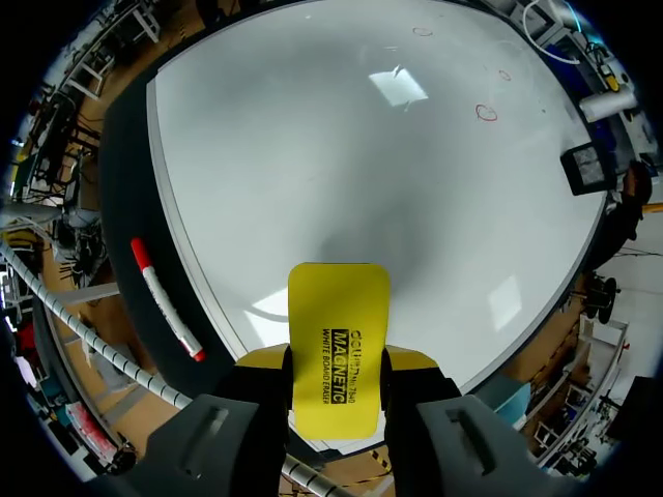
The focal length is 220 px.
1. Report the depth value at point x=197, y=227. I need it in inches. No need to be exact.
6
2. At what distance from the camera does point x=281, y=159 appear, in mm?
166
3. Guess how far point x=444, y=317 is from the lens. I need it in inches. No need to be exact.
7
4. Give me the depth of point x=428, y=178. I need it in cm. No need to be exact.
17
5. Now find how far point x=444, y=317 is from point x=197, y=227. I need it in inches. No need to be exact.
9
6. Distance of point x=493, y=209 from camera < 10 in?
yes
